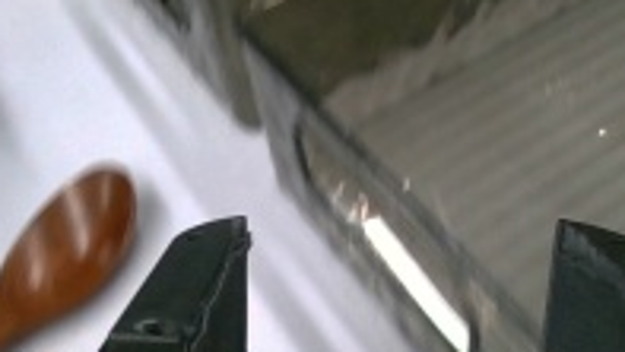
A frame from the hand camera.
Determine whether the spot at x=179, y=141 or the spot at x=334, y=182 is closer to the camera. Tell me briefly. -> The spot at x=334, y=182, by the look of it.
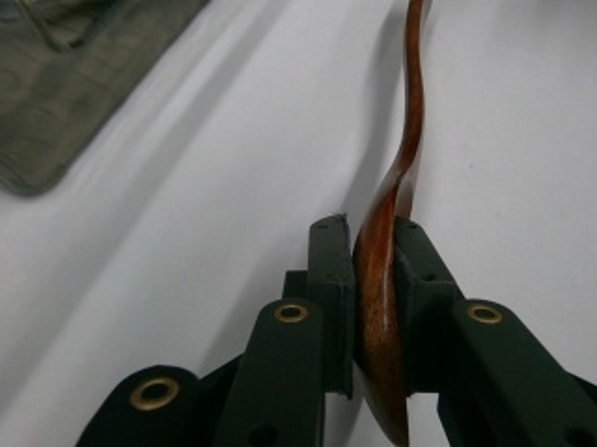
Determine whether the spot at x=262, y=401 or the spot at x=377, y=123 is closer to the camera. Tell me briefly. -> The spot at x=262, y=401, by the look of it.
